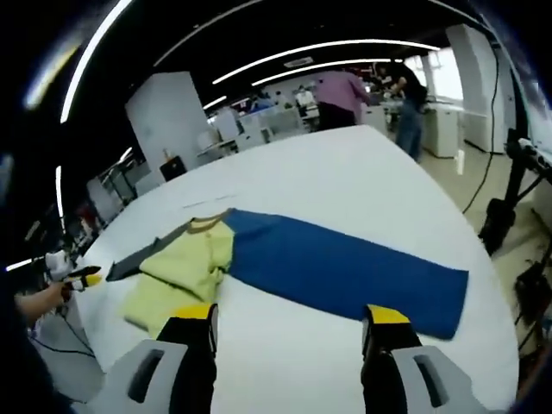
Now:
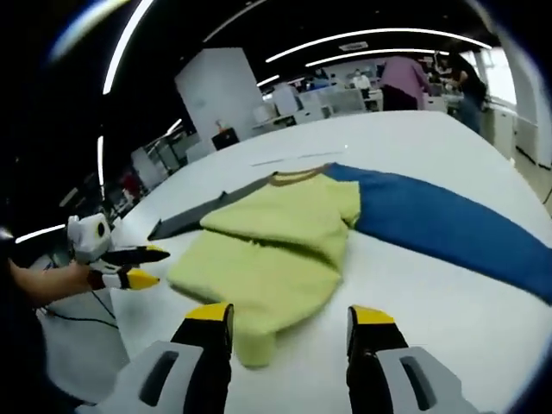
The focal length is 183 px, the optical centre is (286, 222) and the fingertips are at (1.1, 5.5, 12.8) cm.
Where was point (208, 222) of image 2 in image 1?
[144, 267]
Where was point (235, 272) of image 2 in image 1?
[160, 307]
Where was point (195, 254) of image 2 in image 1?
[138, 293]
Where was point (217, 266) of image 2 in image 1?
[150, 303]
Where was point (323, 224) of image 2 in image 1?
[200, 273]
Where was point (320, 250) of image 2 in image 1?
[198, 294]
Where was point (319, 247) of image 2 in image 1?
[196, 292]
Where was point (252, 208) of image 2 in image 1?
[170, 255]
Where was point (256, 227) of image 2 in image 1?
[170, 273]
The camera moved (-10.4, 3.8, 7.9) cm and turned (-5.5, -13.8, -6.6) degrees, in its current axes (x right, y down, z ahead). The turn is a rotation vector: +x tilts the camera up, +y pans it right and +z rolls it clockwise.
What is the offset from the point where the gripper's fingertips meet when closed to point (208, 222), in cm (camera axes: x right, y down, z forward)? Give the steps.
Same point in image 1: (144, 267)
Lens distortion: too large to triangulate
Depth by eye ~ 30.7 cm
Right of the camera ~ -14.0 cm
Down from the camera ~ 0.1 cm
From the fingertips = (right, down, depth) - fingertips = (-14.0, 0.1, 30.7) - (1.1, 5.5, 12.8) = (-15.1, -5.4, 17.9) cm
If I closed now, would that point be between the fingertips? no
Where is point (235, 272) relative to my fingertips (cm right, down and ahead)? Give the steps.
Same point in image 1: (160, 307)
Lens distortion: too large to triangulate
Depth by eye ~ 19.3 cm
Right of the camera ~ -5.6 cm
Down from the camera ~ 5.6 cm
From the fingertips = (right, down, depth) - fingertips = (-5.6, 5.6, 19.3) - (1.1, 5.5, 12.8) = (-6.7, 0.1, 6.5) cm
If I closed now, would that point be between the fingertips? no
